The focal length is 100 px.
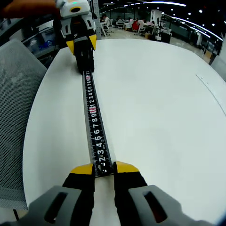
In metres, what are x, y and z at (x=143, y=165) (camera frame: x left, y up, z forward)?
(-0.044, -0.073, 0.121)

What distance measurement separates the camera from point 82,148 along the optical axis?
13.5 cm

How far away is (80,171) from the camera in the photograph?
81mm

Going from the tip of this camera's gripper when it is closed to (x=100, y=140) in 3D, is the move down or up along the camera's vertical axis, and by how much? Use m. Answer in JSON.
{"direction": "up", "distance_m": 0.030}

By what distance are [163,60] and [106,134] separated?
1.210ft

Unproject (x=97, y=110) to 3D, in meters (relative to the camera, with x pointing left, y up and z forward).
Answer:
(0.026, 0.004, 0.160)

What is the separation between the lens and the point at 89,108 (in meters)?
0.162

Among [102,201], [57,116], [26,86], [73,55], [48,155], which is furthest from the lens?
[73,55]

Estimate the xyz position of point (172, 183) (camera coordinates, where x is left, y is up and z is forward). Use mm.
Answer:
(-93, -103, 100)

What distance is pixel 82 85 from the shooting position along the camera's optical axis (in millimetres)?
211

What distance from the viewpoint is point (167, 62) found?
0.317 meters

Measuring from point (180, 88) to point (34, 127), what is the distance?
14.29 inches

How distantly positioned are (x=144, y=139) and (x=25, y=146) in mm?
219

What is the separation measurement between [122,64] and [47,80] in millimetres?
238

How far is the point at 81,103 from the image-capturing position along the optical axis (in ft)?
0.608

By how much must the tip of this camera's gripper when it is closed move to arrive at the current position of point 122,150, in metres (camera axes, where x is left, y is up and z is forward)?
(-0.019, 0.013, 0.012)

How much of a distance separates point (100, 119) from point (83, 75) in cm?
13.6

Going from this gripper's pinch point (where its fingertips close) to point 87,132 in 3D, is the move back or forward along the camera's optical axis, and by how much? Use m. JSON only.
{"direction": "forward", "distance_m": 0.020}

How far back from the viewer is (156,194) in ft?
0.150

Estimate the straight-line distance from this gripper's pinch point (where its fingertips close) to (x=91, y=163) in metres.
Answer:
0.033

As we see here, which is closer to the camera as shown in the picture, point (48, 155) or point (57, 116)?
point (48, 155)

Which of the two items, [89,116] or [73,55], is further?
[73,55]

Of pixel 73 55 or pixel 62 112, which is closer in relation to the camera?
pixel 62 112

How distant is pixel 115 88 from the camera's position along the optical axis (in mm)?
211

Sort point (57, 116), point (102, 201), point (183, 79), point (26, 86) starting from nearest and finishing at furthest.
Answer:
point (102, 201) → point (57, 116) → point (26, 86) → point (183, 79)

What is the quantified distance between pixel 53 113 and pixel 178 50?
0.817 metres

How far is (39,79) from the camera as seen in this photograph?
0.872 feet
